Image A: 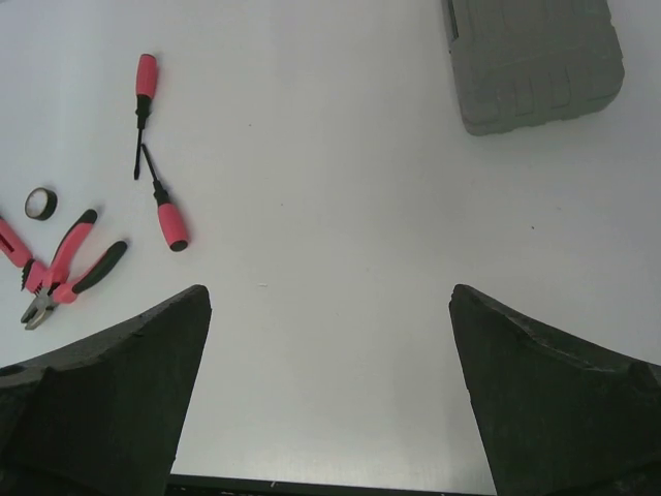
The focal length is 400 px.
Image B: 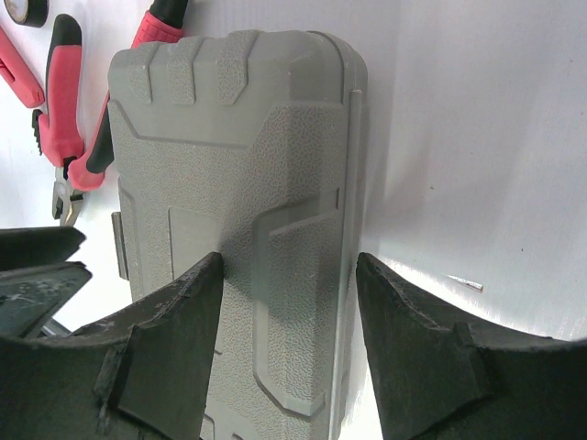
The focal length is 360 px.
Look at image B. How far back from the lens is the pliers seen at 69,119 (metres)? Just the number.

0.249

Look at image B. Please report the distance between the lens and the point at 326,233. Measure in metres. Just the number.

0.123

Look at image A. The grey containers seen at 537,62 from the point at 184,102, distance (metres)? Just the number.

0.382

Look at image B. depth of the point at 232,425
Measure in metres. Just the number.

0.166

